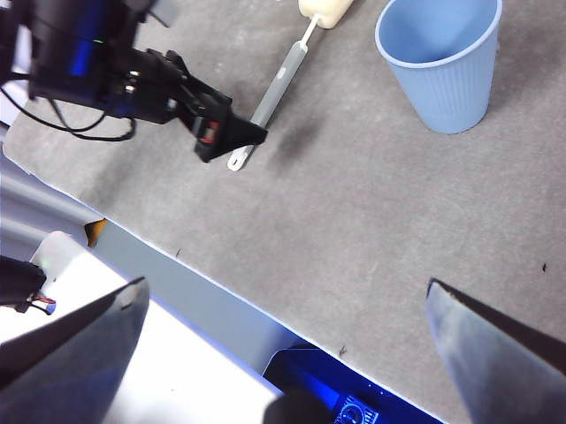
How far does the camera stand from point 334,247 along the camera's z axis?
365mm

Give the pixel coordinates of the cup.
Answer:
[442, 62]

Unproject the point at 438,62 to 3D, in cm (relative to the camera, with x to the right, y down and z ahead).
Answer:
(9.6, -9.7, 26.1)

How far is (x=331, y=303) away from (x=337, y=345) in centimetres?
3.5

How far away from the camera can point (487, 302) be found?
293mm

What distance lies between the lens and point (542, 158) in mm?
311

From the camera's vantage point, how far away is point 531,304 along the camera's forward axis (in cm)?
28.0

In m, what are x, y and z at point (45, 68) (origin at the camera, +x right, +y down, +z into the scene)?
(-0.166, -0.097, 0.271)

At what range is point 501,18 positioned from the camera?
14.64 inches

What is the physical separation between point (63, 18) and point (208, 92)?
11.7 cm

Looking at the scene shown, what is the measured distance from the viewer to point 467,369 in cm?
9.3

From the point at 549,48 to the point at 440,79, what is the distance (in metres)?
0.143

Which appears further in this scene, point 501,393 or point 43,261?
point 43,261

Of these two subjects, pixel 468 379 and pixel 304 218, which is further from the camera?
pixel 304 218

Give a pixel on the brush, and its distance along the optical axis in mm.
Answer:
(279, 88), 463 mm

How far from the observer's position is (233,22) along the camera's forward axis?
56.3 cm

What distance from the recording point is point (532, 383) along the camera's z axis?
0.073 metres

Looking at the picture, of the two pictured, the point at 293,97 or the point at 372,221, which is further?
the point at 293,97

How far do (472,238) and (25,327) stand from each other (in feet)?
1.848
